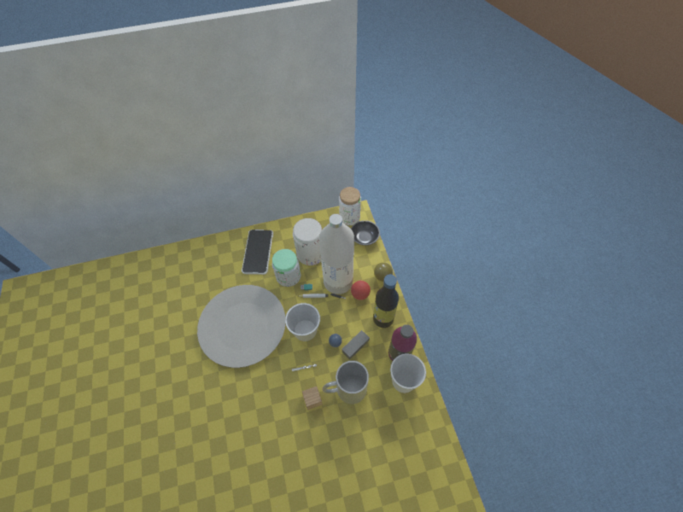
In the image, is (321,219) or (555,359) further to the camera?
(555,359)

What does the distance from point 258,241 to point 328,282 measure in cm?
28.8

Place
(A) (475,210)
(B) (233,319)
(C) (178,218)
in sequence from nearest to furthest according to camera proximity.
(B) (233,319) < (C) (178,218) < (A) (475,210)

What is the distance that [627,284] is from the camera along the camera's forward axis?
6.840 ft

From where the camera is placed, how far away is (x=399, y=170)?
249.6 centimetres

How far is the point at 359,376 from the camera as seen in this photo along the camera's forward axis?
3.593ft

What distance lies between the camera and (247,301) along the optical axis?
1.215 m

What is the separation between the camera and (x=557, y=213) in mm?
2315

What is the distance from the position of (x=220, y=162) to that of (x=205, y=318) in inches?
20.02

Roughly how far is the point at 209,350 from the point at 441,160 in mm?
1890

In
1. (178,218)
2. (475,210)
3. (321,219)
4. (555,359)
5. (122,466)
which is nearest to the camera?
(122,466)

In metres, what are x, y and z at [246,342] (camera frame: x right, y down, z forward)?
(-0.262, 0.238, 1.152)

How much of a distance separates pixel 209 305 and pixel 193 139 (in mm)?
497

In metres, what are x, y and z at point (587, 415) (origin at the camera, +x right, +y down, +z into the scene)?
(1.040, 0.673, 1.769)

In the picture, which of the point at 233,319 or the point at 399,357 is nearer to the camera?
the point at 399,357

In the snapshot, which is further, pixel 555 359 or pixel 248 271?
pixel 555 359

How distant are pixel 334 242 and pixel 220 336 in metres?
0.433

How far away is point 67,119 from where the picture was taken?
1092 millimetres

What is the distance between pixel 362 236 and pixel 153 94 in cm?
70.6

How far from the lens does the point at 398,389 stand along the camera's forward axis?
41.80 inches

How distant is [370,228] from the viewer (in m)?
1.338

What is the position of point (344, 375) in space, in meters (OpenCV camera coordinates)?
(0.008, 0.313, 1.094)

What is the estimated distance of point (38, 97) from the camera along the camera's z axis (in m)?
1.027
